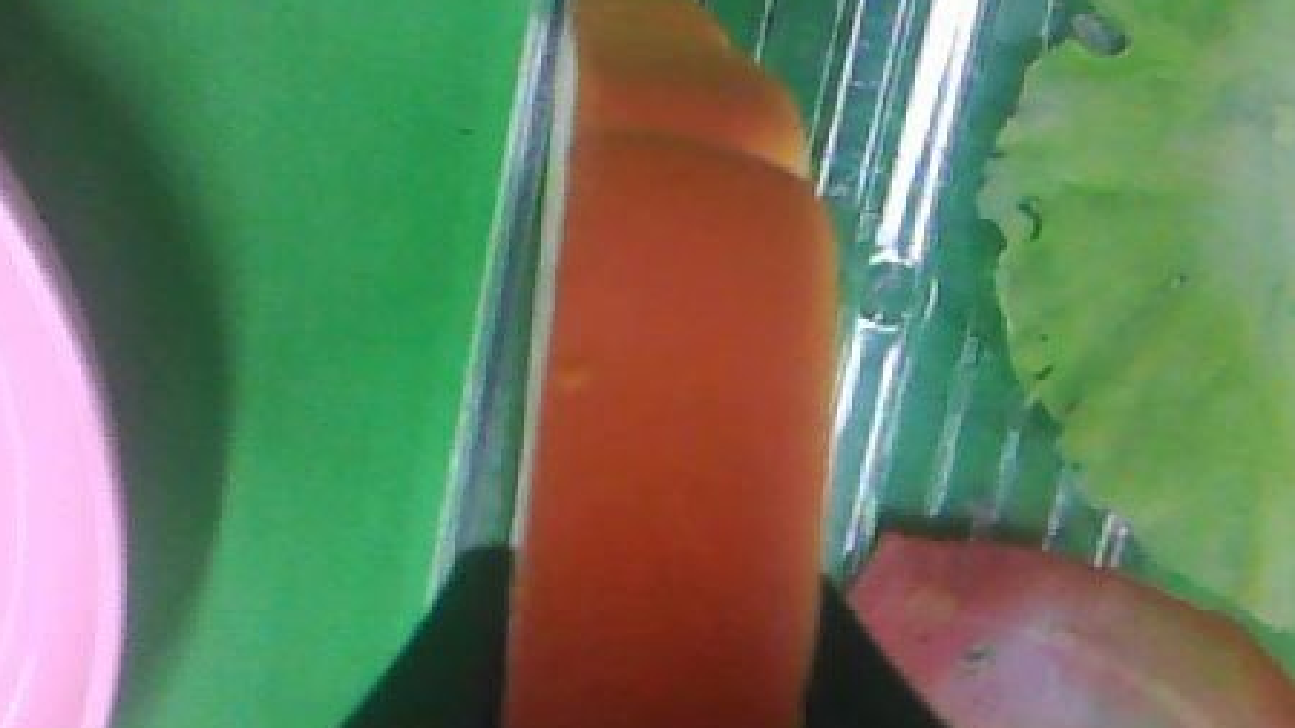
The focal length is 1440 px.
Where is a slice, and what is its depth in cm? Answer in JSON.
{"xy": [671, 510], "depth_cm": 8.4}
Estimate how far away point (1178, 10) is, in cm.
22.3
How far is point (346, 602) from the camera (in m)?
0.23
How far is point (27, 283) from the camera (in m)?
0.18
